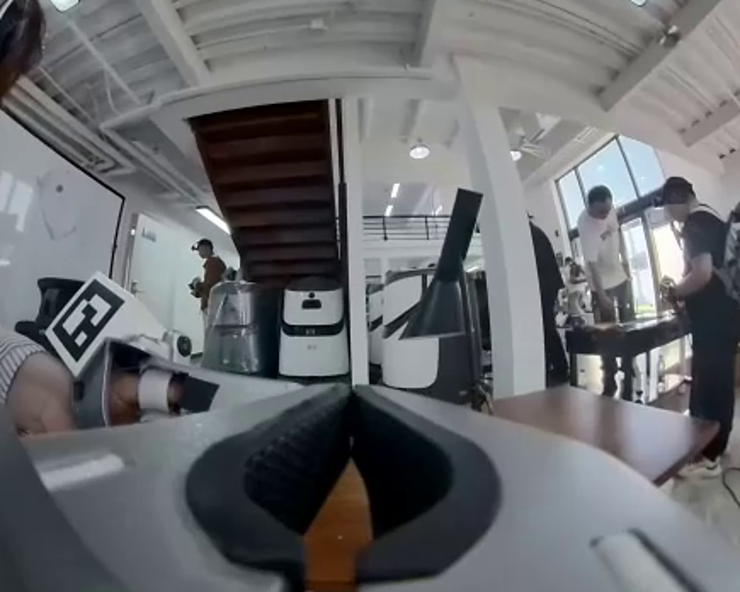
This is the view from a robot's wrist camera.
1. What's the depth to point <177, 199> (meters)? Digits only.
2.875
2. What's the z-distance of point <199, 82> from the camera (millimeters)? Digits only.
1256
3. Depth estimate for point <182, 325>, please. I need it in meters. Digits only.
3.457
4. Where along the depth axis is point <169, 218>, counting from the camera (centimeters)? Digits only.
304.3
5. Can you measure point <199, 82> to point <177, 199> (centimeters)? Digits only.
218.2
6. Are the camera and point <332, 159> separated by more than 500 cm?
No
